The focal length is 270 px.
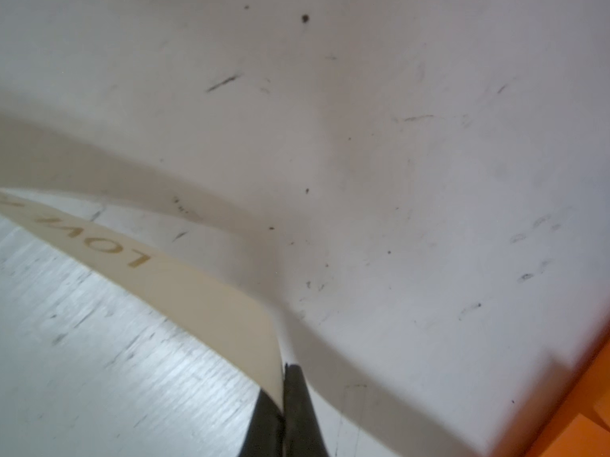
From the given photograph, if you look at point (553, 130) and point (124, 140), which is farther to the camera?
point (553, 130)

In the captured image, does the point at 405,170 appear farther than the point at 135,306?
Yes

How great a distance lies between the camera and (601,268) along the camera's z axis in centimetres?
18.8

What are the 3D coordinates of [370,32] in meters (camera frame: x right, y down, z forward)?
(0.027, -0.077, 0.115)

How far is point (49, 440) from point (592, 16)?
31.8 centimetres

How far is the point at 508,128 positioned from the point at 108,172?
0.187 metres

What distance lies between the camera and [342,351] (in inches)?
5.50

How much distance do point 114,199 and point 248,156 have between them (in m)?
0.054

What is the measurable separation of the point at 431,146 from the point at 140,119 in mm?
128

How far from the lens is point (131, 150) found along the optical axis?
9.5 cm

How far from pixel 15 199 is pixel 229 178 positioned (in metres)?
0.074

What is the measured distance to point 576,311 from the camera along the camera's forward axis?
7.44 inches

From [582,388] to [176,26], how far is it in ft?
1.021

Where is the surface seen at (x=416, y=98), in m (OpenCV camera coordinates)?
(0.050, -0.056, 0.127)

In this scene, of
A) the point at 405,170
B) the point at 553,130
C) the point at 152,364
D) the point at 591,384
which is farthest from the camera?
the point at 591,384

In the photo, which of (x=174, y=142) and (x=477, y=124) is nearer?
(x=174, y=142)

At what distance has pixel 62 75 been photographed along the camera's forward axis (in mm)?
85

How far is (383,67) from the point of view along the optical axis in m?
0.120

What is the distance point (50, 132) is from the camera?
0.284 feet

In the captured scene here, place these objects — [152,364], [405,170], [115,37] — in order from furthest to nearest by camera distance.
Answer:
[405,170] → [152,364] → [115,37]

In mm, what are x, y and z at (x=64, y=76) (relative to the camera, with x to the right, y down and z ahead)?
(-83, -49, 85)

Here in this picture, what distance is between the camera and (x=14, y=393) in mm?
97

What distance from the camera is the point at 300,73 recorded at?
10.9 centimetres
